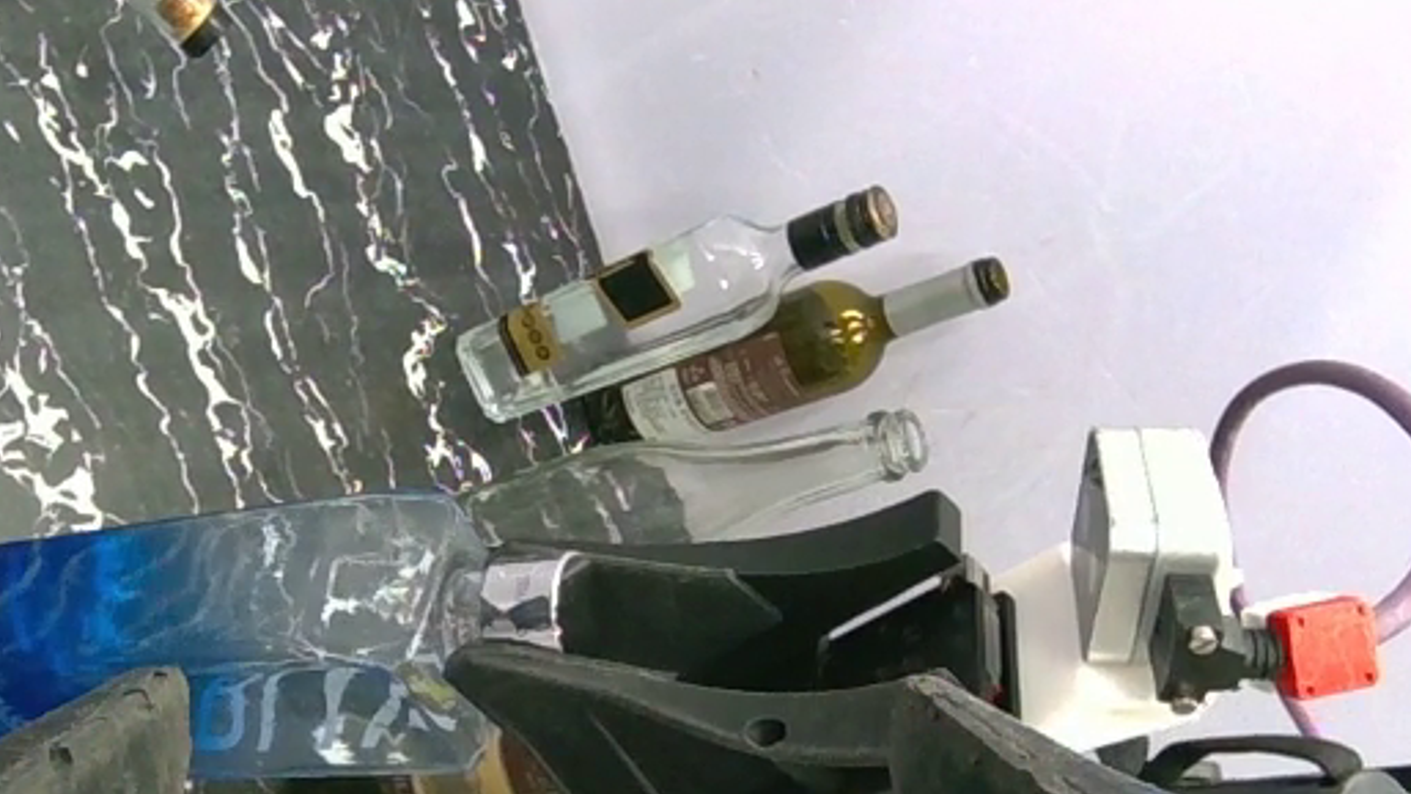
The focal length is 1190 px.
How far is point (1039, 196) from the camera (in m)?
0.75
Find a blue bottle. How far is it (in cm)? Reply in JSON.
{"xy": [311, 603], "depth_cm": 31.6}
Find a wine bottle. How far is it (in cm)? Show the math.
Position in the image: (682, 295)
Edge pixels: (474, 389), (894, 205)
Size in the image = sqrt((894 - 474)^2 + (389 - 205)^2) = 459 px
Physical size: about 27.8 cm
Distance from the camera = focal length * physical size / size in the image = 1190 * 27.8 / 459 = 72.1 cm
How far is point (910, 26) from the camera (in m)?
0.77
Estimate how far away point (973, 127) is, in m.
0.76
